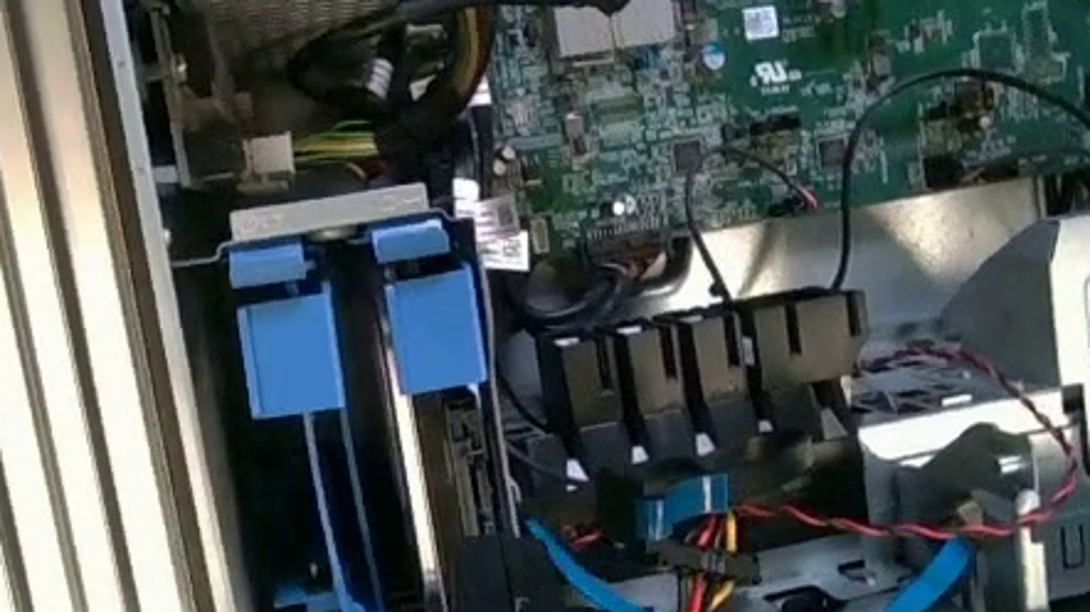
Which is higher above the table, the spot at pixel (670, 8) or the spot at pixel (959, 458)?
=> spot at pixel (959, 458)
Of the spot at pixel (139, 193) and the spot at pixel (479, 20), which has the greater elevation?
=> spot at pixel (139, 193)
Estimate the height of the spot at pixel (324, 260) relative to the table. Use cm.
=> 14.2
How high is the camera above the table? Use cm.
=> 38.0
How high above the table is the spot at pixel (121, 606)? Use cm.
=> 0.0
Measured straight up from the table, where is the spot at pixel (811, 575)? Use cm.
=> 9.9
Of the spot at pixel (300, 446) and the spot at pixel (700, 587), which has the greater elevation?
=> spot at pixel (700, 587)
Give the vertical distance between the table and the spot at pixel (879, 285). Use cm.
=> 0.0
